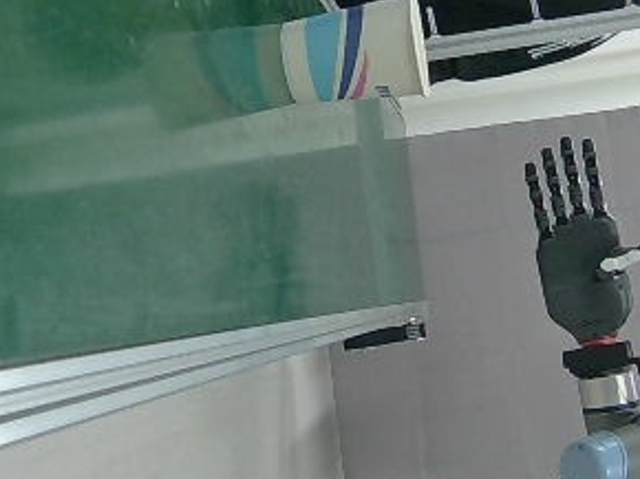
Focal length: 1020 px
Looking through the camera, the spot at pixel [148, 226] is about 0.36 m away.
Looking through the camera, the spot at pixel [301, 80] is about 0.64 m away.
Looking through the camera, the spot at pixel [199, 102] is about 0.44 m away.
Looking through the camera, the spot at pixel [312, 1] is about 0.77 m away.
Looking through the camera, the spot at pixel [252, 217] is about 0.51 m away.
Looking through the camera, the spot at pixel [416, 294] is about 1.26 m away.
